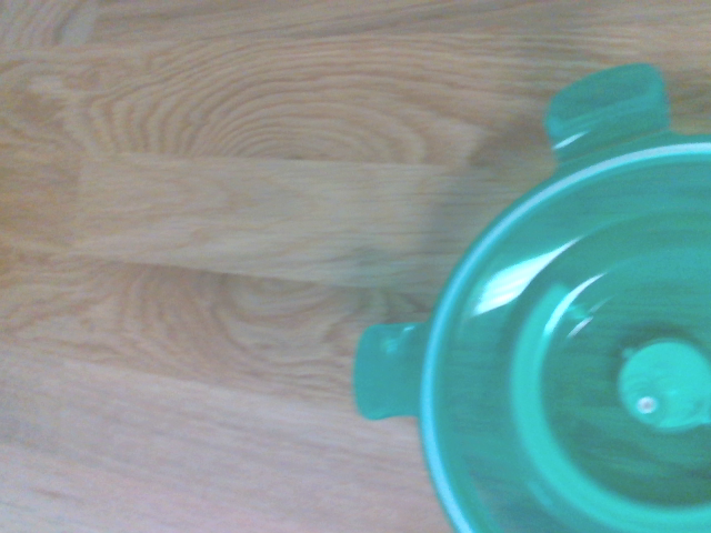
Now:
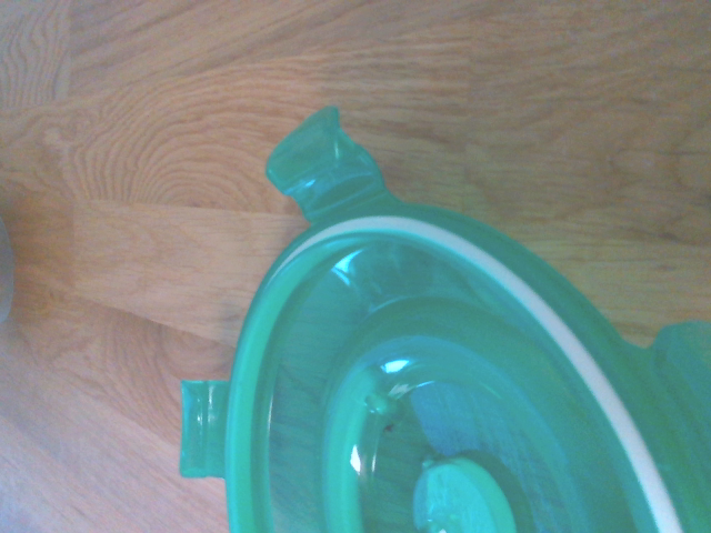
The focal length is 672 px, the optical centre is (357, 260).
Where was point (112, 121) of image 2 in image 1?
[168, 73]
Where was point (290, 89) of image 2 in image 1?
[441, 60]
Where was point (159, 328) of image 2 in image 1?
[225, 278]
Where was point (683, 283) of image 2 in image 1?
out of view
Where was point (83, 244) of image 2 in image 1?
[97, 198]
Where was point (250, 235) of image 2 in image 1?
[375, 185]
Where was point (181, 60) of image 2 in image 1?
[290, 24]
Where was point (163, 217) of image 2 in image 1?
[245, 169]
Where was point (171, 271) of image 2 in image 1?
[252, 221]
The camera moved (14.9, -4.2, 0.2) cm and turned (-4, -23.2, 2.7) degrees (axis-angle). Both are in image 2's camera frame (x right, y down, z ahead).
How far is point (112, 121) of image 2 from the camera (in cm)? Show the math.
In image 1: (168, 73)
Lens distortion: small
Corrected for the turn = (168, 73) rotated by (4, 23.2, -2.7) degrees = (435, 30)
Shift in x = 435 - 112 = 323 px
Pixels from centre = 435 - 357 = 78 px
Depth = (focal length * move right - pixels from centre * move ahead) / shift = (672 * 14.9 - 78 * 0.2) / 323 = (10012.8 - 15.6) / 323 = 9997.2 / 323 = 31.0 cm
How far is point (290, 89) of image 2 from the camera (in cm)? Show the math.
In image 1: (441, 60)
Lens distortion: small
Corrected for the turn = (441, 60) rotated by (4, 23.2, -2.7) degrees = (743, -39)
Shift in x = 743 - 290 = 453 px
Pixels from centre = 743 - 357 = 386 px
Depth = (focal length * move right - pixels from centre * move ahead) / shift = (672 * 14.9 - 386 * 0.2) / 453 = (10012.8 - 77.2) / 453 = 9935.6 / 453 = 21.9 cm
